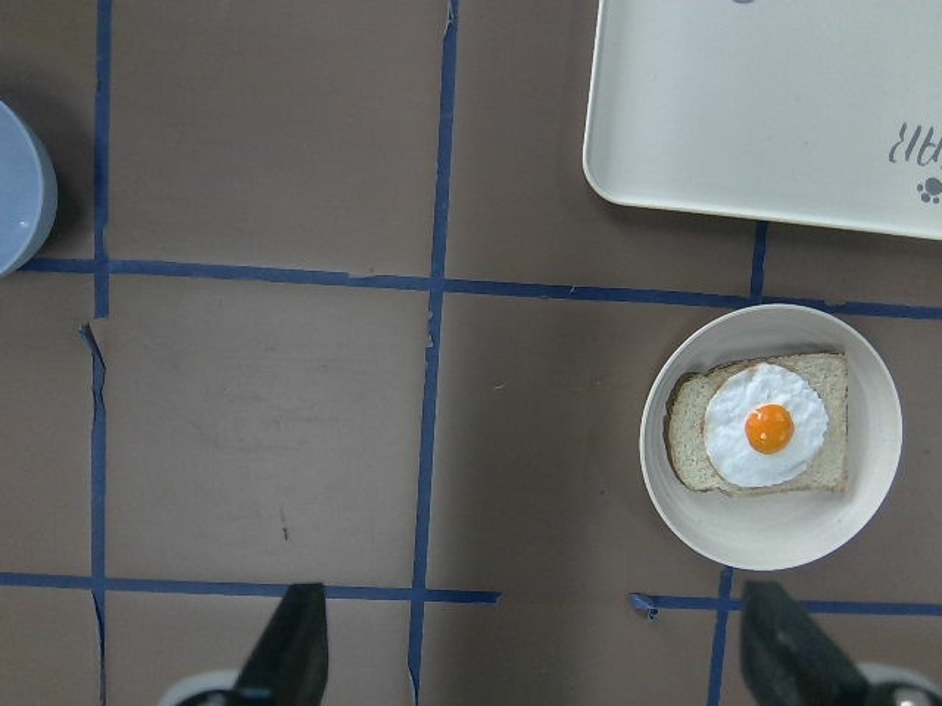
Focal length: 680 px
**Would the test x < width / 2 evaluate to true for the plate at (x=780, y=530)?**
no

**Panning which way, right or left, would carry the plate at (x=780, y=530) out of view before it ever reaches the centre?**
left

